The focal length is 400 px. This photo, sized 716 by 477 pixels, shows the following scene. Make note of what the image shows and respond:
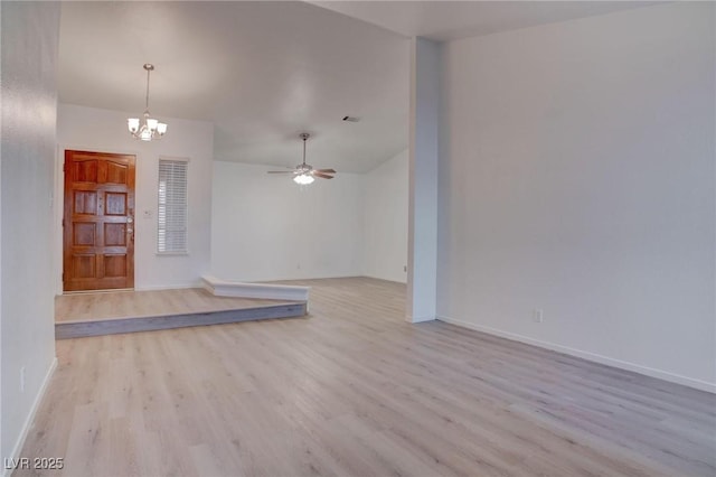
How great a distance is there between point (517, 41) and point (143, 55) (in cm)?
419

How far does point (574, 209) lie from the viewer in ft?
12.6

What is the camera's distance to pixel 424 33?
4832 mm

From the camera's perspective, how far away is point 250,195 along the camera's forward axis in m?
9.18

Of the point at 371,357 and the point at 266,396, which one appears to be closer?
the point at 266,396

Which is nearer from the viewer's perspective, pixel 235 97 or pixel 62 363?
pixel 62 363

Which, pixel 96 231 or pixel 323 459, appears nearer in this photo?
pixel 323 459

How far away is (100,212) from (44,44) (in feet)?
13.2

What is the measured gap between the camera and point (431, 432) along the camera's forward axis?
2.35 metres

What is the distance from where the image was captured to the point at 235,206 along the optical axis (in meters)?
9.01

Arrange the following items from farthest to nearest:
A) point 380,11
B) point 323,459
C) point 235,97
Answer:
point 235,97 → point 380,11 → point 323,459

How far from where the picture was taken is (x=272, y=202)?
946cm

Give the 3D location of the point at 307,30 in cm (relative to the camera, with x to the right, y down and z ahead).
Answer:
(-57, -233, 455)

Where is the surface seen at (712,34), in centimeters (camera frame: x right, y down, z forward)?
(265, -153, 303)

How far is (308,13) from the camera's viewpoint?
4250mm

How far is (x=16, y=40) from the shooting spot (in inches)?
77.9

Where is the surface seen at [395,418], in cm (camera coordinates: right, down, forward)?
(23, 112, 253)

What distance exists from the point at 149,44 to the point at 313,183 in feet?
18.7

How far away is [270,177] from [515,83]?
6.28 meters

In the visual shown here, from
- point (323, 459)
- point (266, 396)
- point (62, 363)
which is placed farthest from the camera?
point (62, 363)

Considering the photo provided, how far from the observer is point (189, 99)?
233 inches

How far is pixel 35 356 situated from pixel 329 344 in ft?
7.94

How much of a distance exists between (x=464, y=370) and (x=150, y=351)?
2934mm
